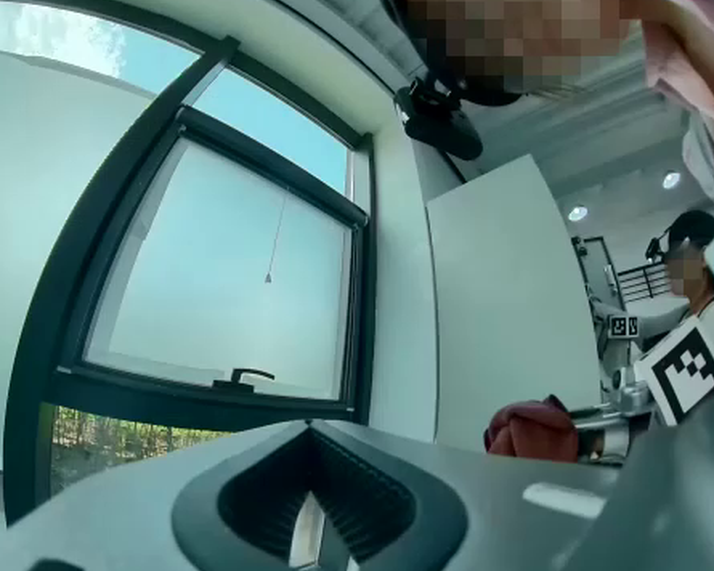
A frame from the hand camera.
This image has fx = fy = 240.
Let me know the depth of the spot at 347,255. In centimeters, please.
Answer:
105.8 centimeters
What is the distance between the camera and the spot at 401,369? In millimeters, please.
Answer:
803 millimeters
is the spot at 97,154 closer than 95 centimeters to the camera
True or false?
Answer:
True
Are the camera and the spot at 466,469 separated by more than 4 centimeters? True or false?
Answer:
True
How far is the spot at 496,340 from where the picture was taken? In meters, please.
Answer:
0.670 meters
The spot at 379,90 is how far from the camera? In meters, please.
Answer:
1.233 meters
